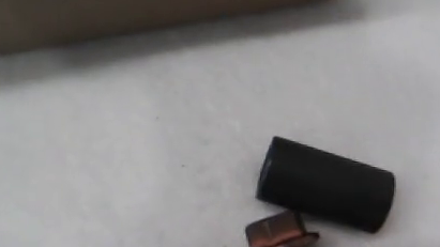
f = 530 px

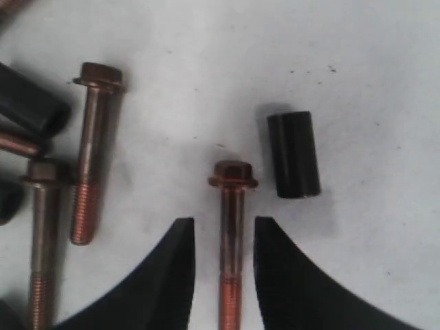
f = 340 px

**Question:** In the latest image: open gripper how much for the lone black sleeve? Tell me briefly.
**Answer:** roughly 17 millimetres

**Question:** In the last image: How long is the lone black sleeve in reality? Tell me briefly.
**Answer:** It measures roughly 33 millimetres.

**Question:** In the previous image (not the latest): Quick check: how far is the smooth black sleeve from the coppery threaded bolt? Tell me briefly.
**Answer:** They're about 19 millimetres apart.

